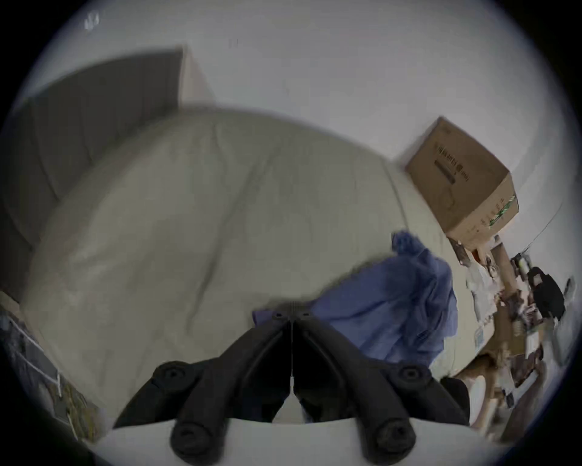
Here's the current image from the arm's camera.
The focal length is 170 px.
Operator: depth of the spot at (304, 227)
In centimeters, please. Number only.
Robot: 36.2
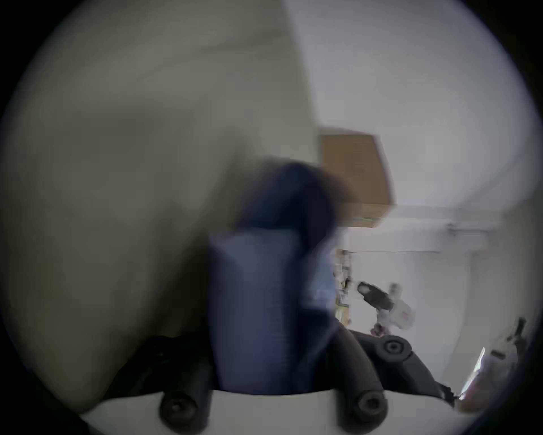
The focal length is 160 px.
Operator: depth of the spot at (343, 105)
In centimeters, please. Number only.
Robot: 84.4
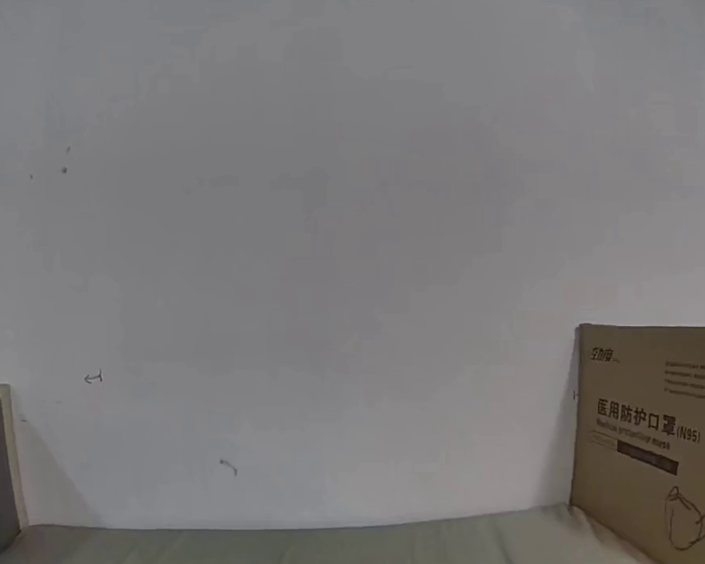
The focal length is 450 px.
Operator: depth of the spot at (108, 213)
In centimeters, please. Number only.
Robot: 102.7
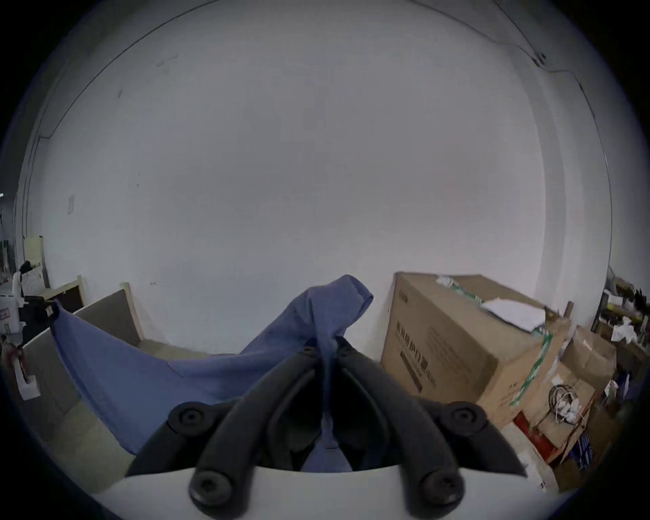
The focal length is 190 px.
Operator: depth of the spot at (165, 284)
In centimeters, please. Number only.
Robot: 79.1
